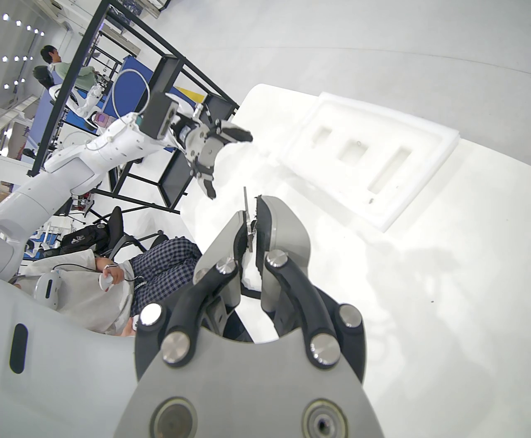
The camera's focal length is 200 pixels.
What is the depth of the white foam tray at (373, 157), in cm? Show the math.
True span: about 20.4 cm
Opposite edges: (333, 198), (392, 109)
Apparent span = sqrt((392 - 333)^2 + (198 - 109)^2) = 107 px
Depth = focal length * true span / apparent span = 200 * 20.4 / 107 = 38.1 cm
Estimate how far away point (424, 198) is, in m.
0.340
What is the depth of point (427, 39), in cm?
90.7
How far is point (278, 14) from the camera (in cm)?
169.9
